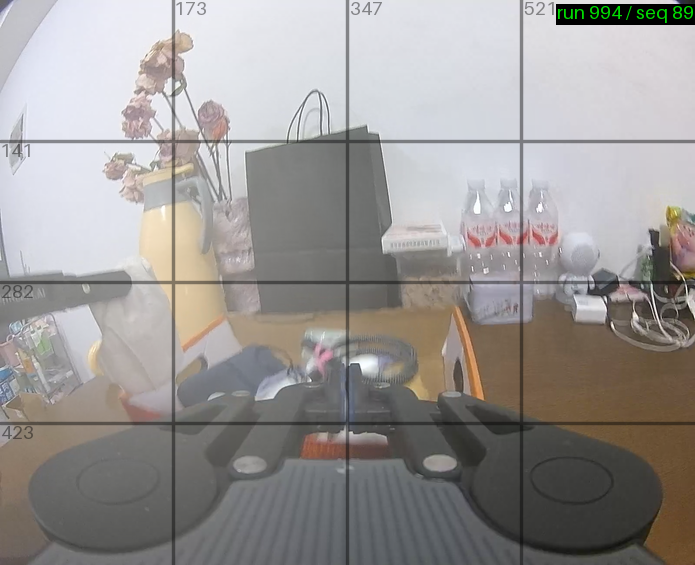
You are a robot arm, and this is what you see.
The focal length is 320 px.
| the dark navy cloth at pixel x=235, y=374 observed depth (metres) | 0.335 |
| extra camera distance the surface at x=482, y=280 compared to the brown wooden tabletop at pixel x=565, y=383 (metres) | 0.201 |
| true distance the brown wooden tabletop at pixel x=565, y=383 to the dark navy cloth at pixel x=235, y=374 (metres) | 0.379 |
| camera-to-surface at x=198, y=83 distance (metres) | 0.630 |
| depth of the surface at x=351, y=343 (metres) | 0.322 |
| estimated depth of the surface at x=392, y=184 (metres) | 0.598 |
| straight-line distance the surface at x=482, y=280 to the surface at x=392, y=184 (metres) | 0.249 |
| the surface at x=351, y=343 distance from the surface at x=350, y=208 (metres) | 0.273 |
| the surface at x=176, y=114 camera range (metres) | 0.661 |
